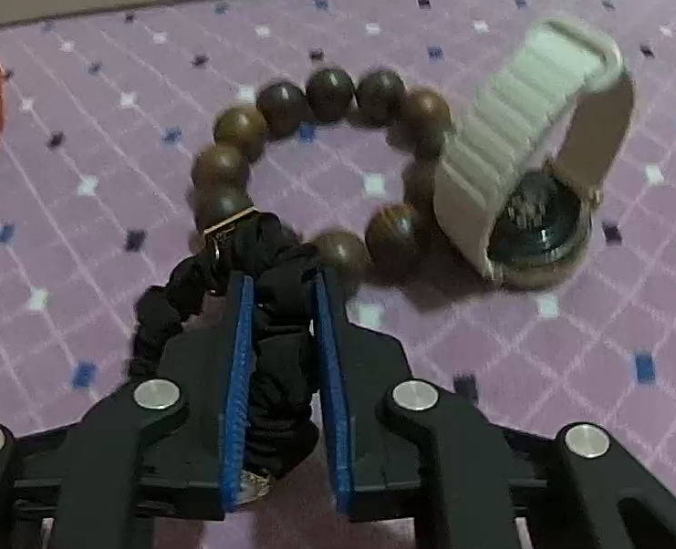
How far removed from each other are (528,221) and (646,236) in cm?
4.7

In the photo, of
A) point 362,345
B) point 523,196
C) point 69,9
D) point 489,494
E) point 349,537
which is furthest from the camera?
point 69,9

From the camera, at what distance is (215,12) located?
0.867ft

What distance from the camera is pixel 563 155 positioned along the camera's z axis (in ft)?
0.57

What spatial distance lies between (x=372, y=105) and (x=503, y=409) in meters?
0.12

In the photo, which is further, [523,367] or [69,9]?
[69,9]

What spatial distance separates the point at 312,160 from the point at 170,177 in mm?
52

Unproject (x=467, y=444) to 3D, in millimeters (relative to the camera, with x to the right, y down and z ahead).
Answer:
(17, 23, 72)

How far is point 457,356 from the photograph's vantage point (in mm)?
153

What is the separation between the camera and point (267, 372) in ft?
0.36

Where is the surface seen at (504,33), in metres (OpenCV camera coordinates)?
(0.082, -0.110, 0.243)

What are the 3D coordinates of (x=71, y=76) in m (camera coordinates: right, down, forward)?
(-0.129, -0.092, 0.238)

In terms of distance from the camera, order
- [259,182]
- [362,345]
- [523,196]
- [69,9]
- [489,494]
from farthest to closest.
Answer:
[69,9]
[259,182]
[523,196]
[362,345]
[489,494]

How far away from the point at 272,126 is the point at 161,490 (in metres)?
0.16

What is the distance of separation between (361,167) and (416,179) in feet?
0.10

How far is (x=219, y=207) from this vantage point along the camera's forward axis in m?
0.17

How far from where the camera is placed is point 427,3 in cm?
26.1

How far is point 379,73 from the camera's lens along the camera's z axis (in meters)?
0.20

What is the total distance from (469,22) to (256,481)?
8.96 inches

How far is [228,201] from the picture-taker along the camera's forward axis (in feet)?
0.55

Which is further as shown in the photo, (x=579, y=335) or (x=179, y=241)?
(x=179, y=241)

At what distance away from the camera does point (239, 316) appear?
0.330 ft

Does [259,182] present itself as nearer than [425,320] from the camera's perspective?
No
